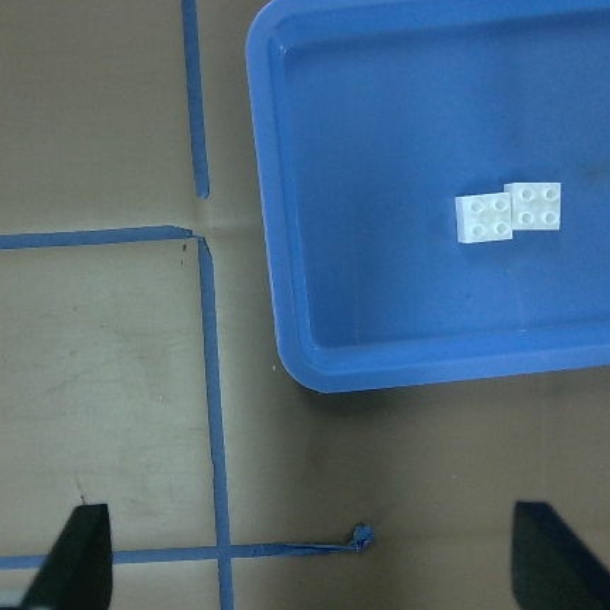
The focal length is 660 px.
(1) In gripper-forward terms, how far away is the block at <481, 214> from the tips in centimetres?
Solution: Around 29.6 centimeters.
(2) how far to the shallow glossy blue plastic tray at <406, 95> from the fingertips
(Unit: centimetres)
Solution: Around 36.0 centimeters.
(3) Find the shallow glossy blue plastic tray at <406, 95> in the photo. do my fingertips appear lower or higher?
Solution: Lower.
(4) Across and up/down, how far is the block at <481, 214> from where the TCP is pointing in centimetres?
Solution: 13.3 centimeters right / 6.5 centimeters up.
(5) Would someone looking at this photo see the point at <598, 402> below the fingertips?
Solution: No.
